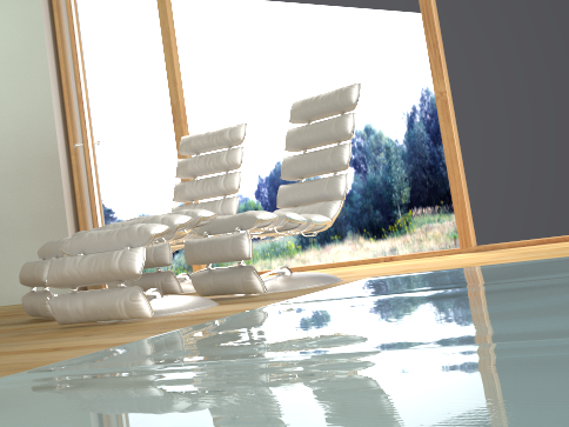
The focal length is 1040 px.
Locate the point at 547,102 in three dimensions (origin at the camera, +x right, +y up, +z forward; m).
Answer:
(1.48, 0.63, 5.99)

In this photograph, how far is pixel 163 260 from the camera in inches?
228

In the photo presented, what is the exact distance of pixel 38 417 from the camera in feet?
6.85

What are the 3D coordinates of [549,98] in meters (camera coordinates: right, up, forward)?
(1.50, 0.66, 5.98)

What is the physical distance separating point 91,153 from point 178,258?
718 inches

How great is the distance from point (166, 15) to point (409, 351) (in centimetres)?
519

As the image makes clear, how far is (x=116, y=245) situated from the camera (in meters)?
4.43

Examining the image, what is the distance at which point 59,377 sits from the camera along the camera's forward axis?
272 centimetres

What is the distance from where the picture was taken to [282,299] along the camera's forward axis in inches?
176

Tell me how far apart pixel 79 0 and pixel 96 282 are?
20.1 m

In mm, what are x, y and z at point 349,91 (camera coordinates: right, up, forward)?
(331, 621, 5297)

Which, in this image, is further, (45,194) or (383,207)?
(45,194)

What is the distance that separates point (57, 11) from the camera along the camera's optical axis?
7.43m

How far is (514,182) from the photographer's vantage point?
611cm

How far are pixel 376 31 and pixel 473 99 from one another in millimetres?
745

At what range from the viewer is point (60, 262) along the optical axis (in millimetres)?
4474

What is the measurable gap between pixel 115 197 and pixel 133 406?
21893 mm

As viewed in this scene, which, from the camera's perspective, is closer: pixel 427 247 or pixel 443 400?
pixel 443 400

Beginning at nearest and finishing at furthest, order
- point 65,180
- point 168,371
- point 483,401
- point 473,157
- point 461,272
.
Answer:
1. point 483,401
2. point 168,371
3. point 461,272
4. point 473,157
5. point 65,180

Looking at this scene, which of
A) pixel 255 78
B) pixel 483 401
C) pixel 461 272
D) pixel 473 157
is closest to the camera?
pixel 483 401

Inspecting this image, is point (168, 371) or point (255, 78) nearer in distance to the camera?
point (168, 371)

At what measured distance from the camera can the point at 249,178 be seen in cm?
692

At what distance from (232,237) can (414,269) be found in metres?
1.00
